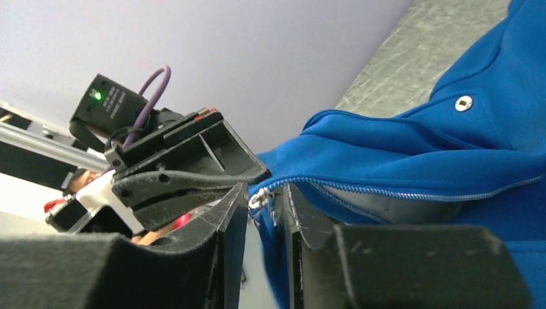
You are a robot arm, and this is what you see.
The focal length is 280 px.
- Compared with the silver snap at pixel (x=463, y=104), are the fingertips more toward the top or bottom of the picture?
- bottom
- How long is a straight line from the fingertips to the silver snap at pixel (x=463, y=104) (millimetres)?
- approx 304 millimetres
